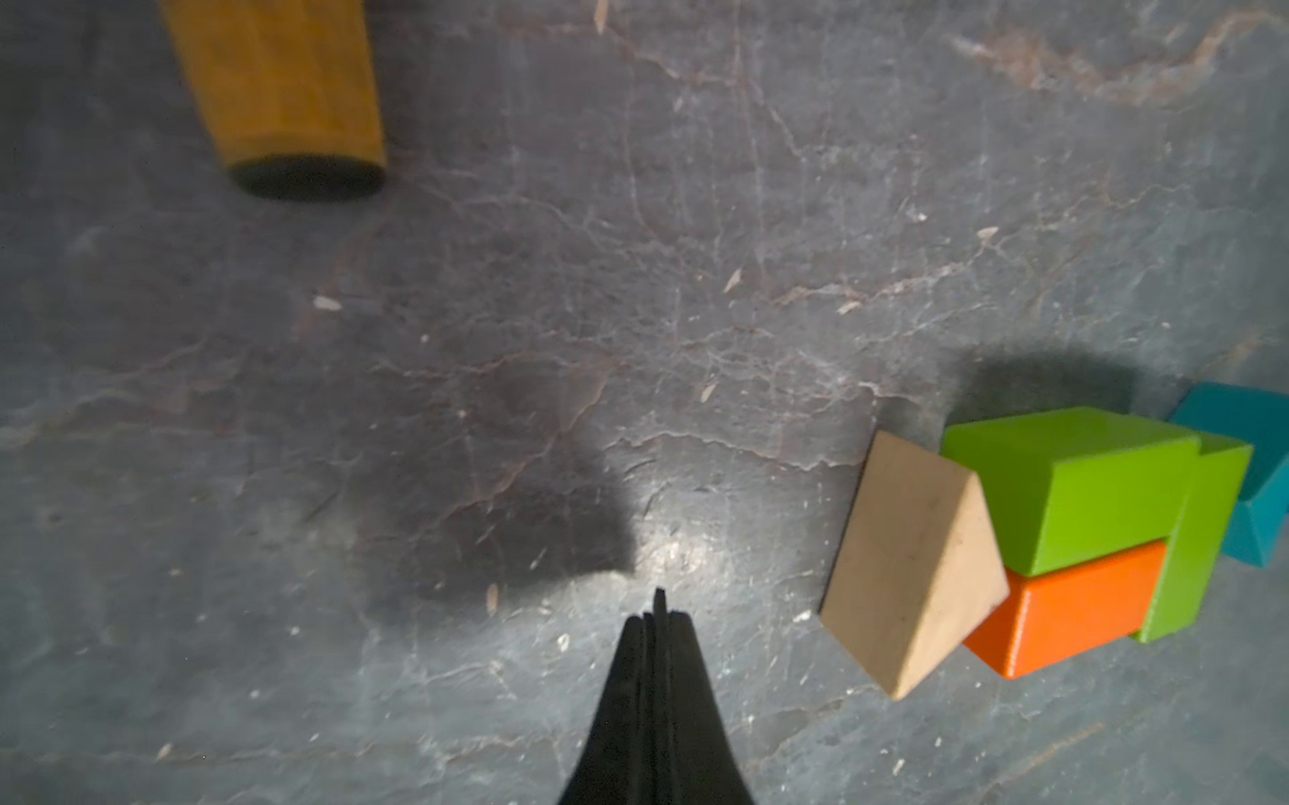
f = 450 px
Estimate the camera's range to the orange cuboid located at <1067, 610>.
Around 12.4 centimeters

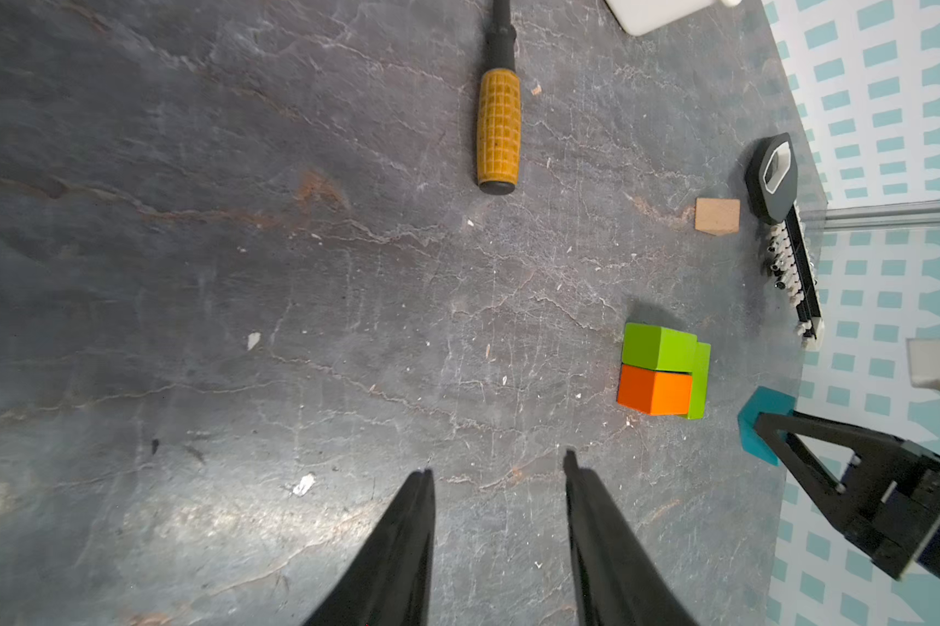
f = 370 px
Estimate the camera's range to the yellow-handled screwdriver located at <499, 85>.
Around 18.0 centimeters

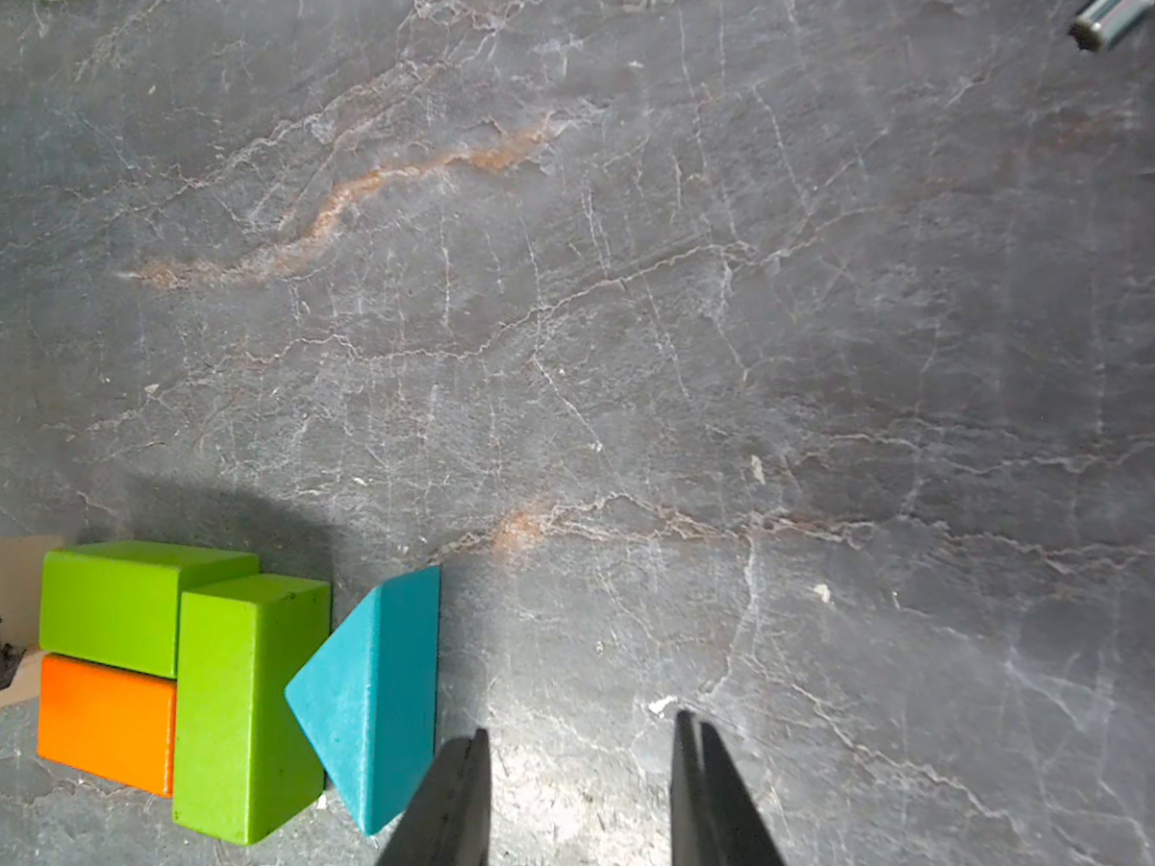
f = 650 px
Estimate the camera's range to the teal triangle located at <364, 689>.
Around 16.4 centimeters

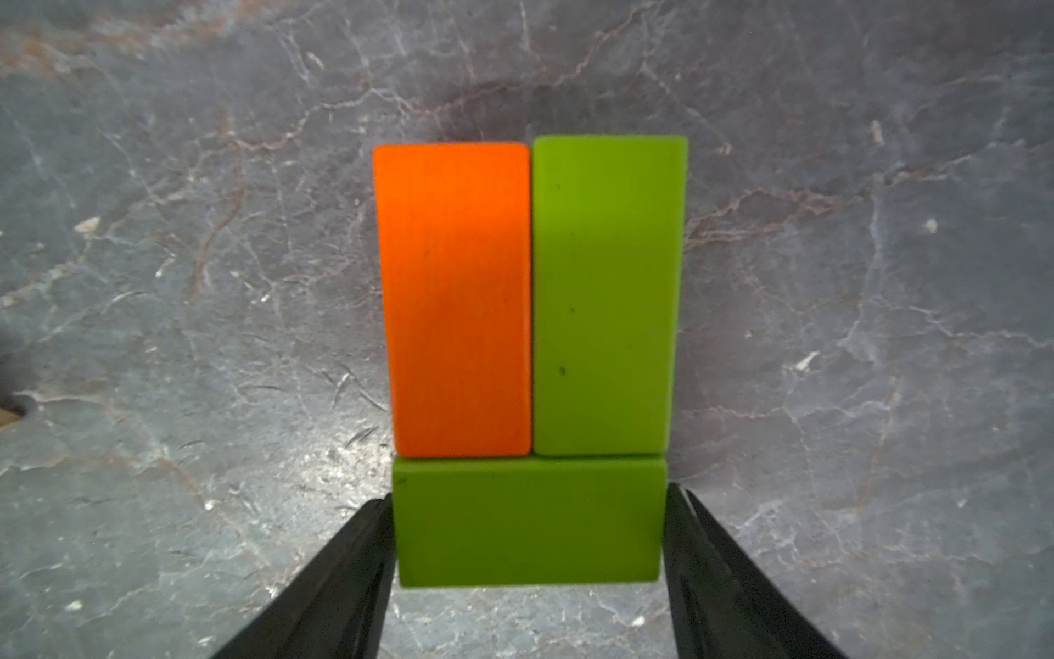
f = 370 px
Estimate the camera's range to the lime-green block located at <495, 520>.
Around 8.5 centimeters

